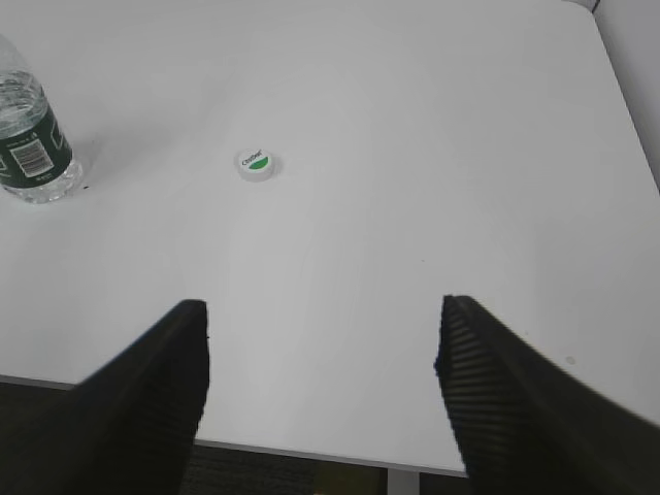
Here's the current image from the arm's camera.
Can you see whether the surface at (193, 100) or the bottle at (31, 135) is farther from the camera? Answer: the surface at (193, 100)
